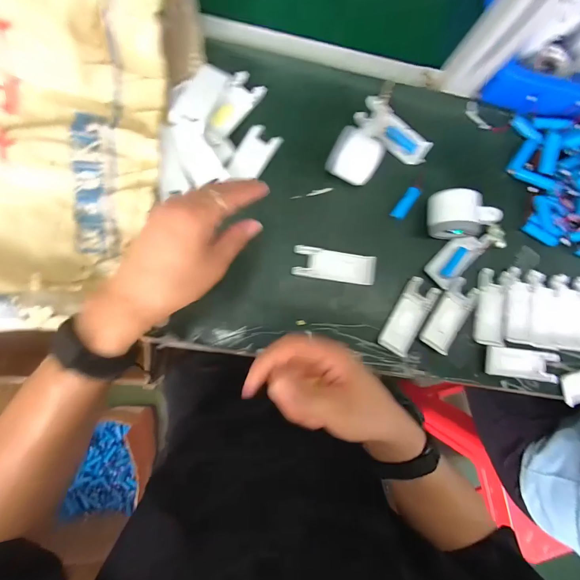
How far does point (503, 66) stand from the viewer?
393 millimetres

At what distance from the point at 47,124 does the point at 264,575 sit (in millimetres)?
487

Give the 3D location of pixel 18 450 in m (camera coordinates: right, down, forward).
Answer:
(-0.207, 0.122, 0.238)

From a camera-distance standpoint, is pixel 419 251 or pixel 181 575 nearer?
pixel 181 575

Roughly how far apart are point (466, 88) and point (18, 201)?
0.576 metres

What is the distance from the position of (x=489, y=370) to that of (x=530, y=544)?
0.686 meters

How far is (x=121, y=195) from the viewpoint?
13.59 inches

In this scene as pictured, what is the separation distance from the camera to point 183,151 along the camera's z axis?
0.377 meters

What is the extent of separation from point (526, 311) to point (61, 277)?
24.04 inches

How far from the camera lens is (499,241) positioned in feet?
1.454

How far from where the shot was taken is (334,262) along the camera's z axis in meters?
0.420

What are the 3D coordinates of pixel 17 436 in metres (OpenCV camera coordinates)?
(-0.210, 0.113, 0.241)

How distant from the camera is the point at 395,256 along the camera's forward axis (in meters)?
0.434

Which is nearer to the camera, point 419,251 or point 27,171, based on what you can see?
point 27,171

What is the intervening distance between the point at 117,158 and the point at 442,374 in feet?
1.626

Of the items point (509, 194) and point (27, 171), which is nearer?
point (27, 171)

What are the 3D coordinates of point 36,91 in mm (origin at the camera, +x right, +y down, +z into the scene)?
(-274, -215, 338)

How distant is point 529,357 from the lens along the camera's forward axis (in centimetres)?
44.7

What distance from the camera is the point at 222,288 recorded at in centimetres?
41.6

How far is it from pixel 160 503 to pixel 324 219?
0.379 metres

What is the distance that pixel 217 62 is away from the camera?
1.379 feet

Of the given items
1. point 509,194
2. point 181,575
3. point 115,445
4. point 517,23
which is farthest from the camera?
point 115,445

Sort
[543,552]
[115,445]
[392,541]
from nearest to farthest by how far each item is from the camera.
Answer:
[392,541]
[543,552]
[115,445]
